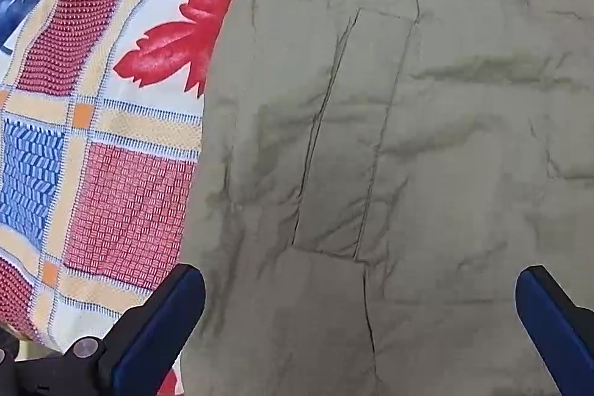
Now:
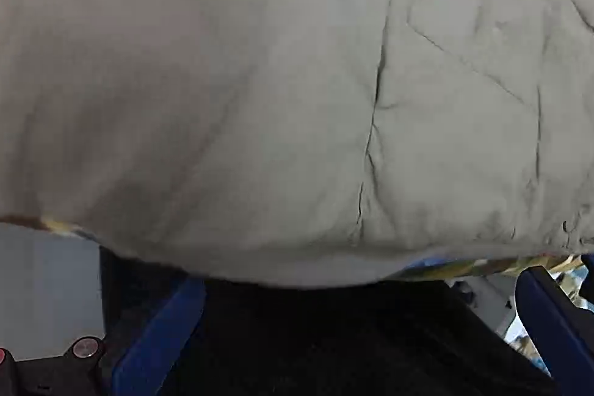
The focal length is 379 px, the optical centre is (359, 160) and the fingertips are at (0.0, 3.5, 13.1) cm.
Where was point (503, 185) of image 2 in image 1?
[499, 370]
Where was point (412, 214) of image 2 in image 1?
out of view
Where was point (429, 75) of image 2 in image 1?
[407, 324]
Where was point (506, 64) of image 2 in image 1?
[482, 285]
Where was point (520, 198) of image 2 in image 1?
[531, 368]
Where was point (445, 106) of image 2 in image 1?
[426, 336]
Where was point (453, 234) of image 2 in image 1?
out of view
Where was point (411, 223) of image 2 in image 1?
out of view
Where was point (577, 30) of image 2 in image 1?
[575, 198]
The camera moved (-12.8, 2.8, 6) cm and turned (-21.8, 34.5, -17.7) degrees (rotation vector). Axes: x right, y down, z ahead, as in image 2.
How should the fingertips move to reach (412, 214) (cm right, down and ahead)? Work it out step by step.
Same point in image 1: out of view, so can't triangulate
Estimated depth ~ 12.5 cm
Right of the camera = (x - centre x) * depth / focal length = (412 - 359) * 12.5 / 379 = 1.7 cm
Down from the camera = (y - centre y) * depth / focal length = (214 - 160) * 12.5 / 379 = 1.8 cm
From the fingertips = (right, down, depth) - fingertips = (1.7, 1.8, 12.5) - (0.0, 3.5, 13.1) = (1.7, -1.7, -0.6) cm
If I closed now, would that point be between the fingertips? maybe
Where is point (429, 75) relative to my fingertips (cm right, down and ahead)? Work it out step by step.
Same point in image 1: (407, 324)
Lens distortion: large, but it has little effect on this depth
Corrected for the turn = (407, 324) rotated by (21.8, -34.5, 17.7) degrees = (136, 149)
Disparity in x = 136 - 429 = -293 px
Pixels from centre = 136 - 359 = -223 px
Depth = (focal length * move right - pixels from centre * move ahead) / disparity = (379 * (-12.8) - (-223) * 6) / (-293) = (-4851.2 - (-1338)) / (-293) = -3513.2 / (-293) = 12.0 cm
Right of the camera = (x - centre x) * depth / focal length = (429 - 359) * 12.0 / 379 = 2.2 cm
Down from the camera = (y - centre y) * depth / focal length = (75 - 160) * 12.0 / 379 = -2.7 cm
From the fingertips = (right, down, depth) - fingertips = (2.2, -2.7, 12.0) - (0.0, 3.5, 13.1) = (2.2, -6.2, -1.1) cm
If I closed now, would that point be between the fingertips? no
